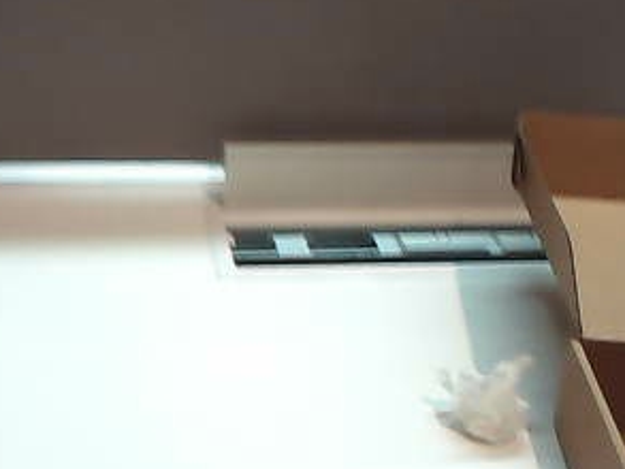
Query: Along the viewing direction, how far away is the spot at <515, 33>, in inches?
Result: Approximately 30.5 inches.
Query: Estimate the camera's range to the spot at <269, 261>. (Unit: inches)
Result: Approximately 28.3 inches.
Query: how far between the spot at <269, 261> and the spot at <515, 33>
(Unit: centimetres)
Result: Approximately 27.0 centimetres.
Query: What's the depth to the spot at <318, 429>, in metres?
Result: Approximately 0.557 metres.
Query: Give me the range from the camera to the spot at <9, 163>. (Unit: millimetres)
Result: Approximately 784 millimetres.
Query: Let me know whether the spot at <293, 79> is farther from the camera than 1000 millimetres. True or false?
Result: False.
